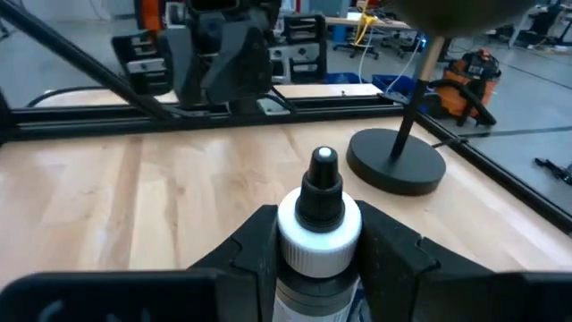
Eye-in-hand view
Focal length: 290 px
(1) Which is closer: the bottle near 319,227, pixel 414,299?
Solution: The nearer one is pixel 414,299.
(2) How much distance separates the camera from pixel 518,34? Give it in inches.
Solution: Looks like 209.3 in.
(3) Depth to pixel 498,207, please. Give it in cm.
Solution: Close to 41.9 cm.
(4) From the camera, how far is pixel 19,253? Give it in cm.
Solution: I'd estimate 28.3 cm.
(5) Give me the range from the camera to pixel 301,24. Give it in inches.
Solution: Approximately 9.2 in.
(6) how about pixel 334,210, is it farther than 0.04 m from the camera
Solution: Yes.
